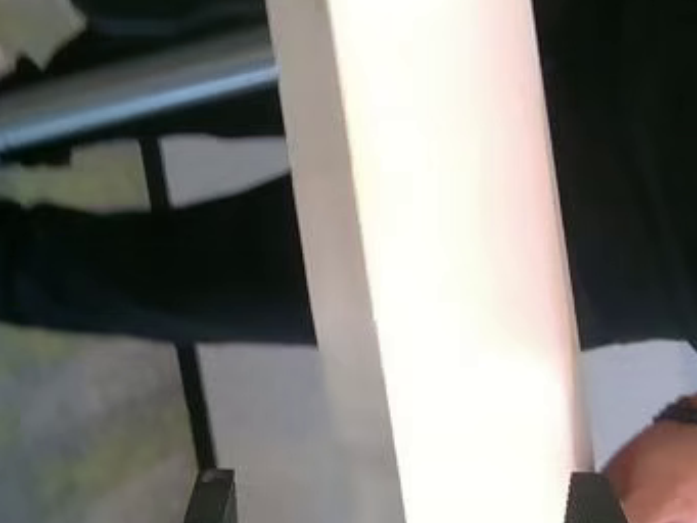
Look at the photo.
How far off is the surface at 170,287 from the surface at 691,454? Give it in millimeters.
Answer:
529 mm
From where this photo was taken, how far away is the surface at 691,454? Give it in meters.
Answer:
0.439 m
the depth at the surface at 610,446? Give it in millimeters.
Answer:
1240 mm
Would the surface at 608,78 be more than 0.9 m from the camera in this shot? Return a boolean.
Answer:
false
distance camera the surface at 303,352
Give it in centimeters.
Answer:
141.3 cm
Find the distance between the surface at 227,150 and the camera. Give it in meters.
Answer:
1.441 m
